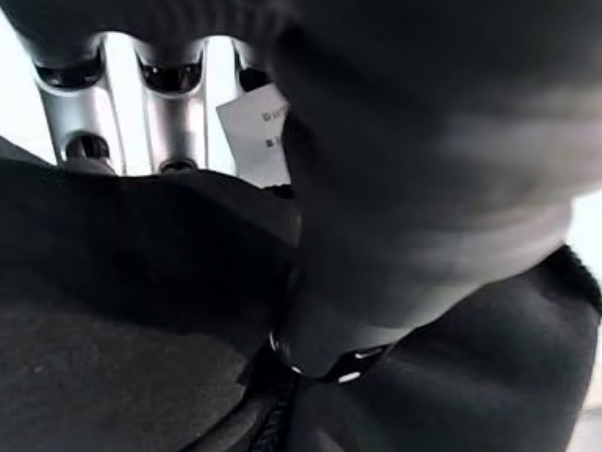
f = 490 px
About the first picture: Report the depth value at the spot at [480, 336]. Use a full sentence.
From where the picture was taken, the spot at [480, 336] is about 0.116 metres away.
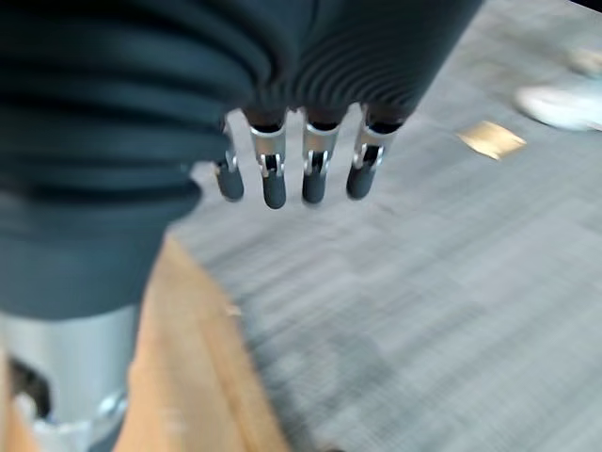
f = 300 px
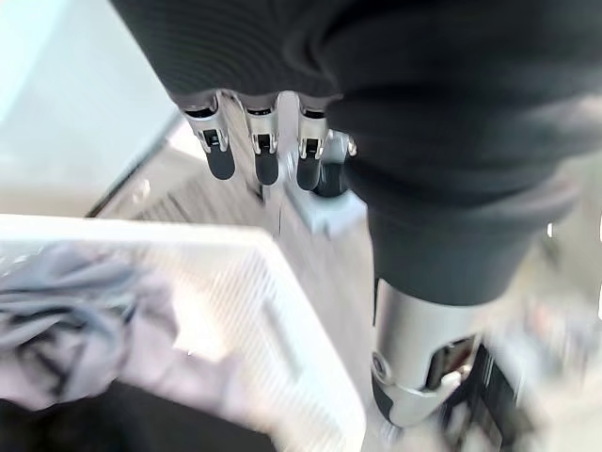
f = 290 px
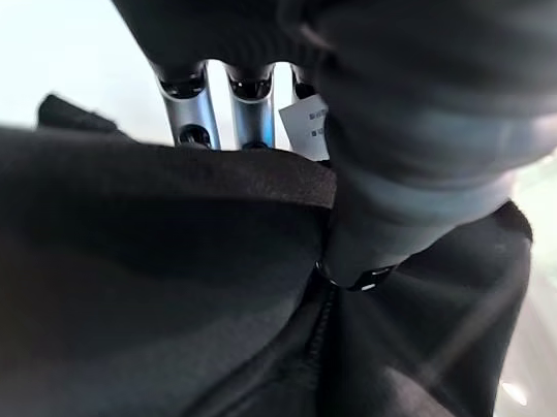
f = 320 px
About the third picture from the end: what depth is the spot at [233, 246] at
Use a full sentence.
From the lens, the spot at [233, 246] is about 0.686 metres away.
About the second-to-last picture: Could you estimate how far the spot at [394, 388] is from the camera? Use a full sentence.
The distance between the lens and the spot at [394, 388] is 0.109 metres.
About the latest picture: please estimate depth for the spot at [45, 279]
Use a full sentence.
The spot at [45, 279] has a depth from the camera of 0.080 metres.
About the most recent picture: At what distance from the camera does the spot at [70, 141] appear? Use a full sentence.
The distance from the camera to the spot at [70, 141] is 0.098 metres.
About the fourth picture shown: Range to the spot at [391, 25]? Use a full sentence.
The spot at [391, 25] has a depth from the camera of 0.049 metres.
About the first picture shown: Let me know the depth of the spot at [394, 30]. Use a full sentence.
Looking through the camera, the spot at [394, 30] is about 0.054 metres away.
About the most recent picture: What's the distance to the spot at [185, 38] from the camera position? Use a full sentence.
The scene depth at the spot at [185, 38] is 0.079 metres.
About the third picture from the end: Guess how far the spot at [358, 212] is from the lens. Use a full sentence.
From where the picture was taken, the spot at [358, 212] is about 0.691 metres away.
